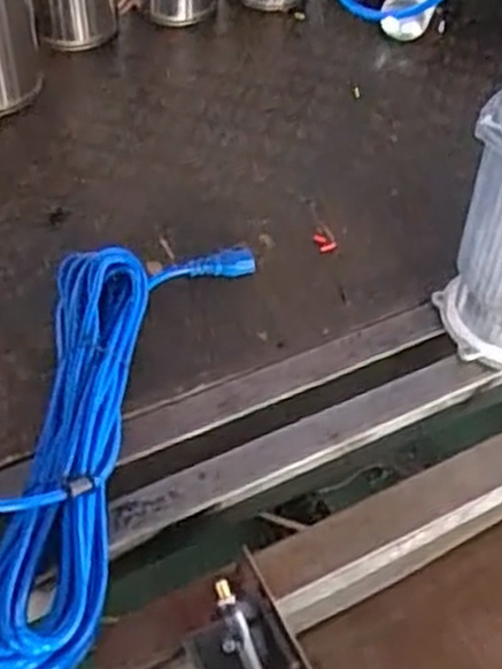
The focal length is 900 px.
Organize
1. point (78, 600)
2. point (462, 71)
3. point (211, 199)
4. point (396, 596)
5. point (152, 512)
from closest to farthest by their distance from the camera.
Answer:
point (78, 600) < point (152, 512) < point (396, 596) < point (211, 199) < point (462, 71)

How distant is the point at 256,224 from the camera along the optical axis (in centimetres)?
94.6

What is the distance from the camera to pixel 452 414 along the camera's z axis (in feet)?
2.711

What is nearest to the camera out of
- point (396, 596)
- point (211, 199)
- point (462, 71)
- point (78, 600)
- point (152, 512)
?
point (78, 600)

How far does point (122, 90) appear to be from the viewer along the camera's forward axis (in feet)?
3.615

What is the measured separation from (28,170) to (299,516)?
1.542 feet

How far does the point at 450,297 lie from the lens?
0.873 meters

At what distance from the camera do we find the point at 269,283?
2.944ft

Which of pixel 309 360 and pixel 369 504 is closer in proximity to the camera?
pixel 369 504

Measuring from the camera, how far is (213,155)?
1.006 m

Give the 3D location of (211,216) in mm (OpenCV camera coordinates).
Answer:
(-42, -125, 952)

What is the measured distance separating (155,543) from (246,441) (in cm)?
10.7

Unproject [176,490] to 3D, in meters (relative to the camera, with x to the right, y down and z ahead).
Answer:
(-0.059, 0.121, 0.738)

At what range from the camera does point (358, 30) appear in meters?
1.146

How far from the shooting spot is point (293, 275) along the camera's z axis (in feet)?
2.979

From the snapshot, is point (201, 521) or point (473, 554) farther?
point (473, 554)

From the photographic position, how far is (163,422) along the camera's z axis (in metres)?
0.794

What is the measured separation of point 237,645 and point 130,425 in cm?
22.5

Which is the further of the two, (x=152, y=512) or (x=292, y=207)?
(x=292, y=207)

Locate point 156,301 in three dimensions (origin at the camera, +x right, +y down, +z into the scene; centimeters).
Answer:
(-9.0, -3.2, 86.3)

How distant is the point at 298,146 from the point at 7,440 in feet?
1.600

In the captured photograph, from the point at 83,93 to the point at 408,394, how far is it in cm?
57.1

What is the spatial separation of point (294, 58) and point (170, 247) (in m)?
0.373
